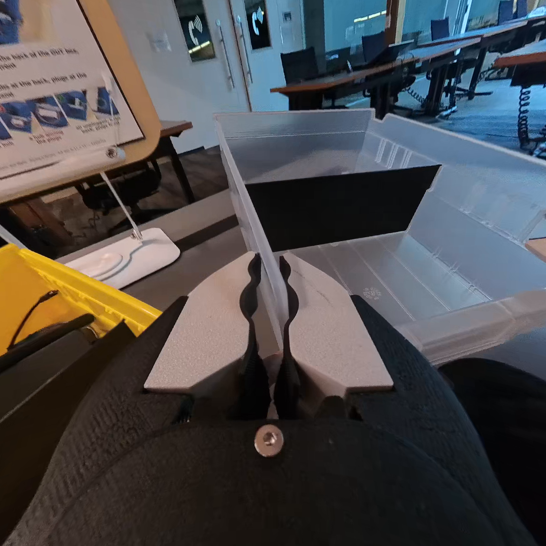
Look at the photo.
Query: Give me the direct distance from the spot at (438, 135) to the spot at (208, 137). Measure in mm.
Result: 4832mm
Query: What is the direct line distance between the spot at (533, 59) and the spot at (110, 401) in mm?
Result: 1744mm
Query: Which is the far one, the spot at (438, 135) or the spot at (110, 401)?
Result: the spot at (438, 135)
